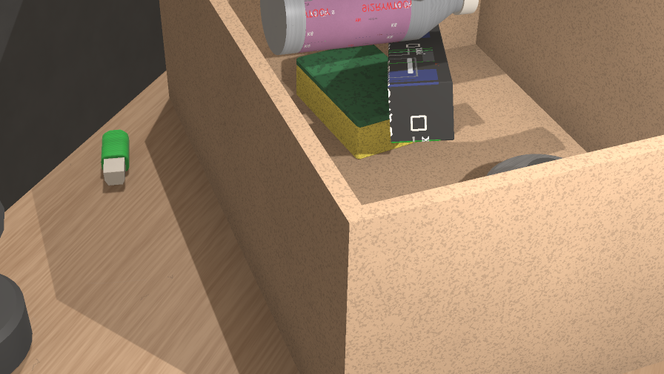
| viewer distance to the plug at [115, 156] | 0.725 metres |
| camera range to the sponge at [350, 96] | 0.753 metres |
| the sponge at [350, 96] / the box at [420, 90] distance | 0.122 metres |
| the box at [420, 90] depth estimate | 0.639 metres |
| the point at [458, 84] depth value | 0.839 metres |
